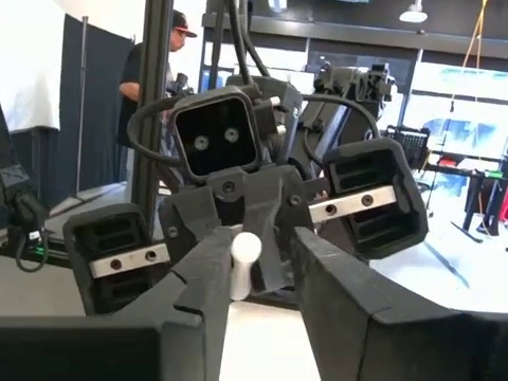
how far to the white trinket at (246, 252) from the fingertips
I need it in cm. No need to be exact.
Looks like 1 cm.
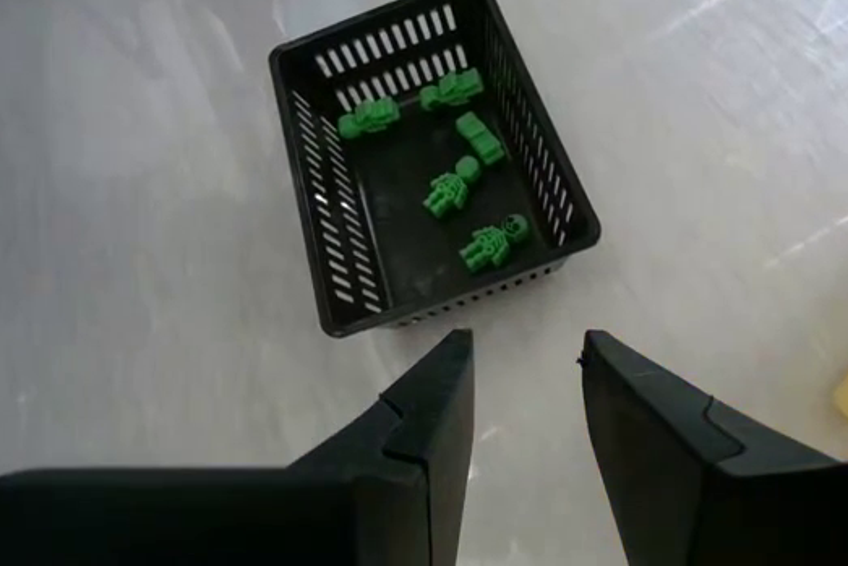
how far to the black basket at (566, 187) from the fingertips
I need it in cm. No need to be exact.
Looks like 12 cm.
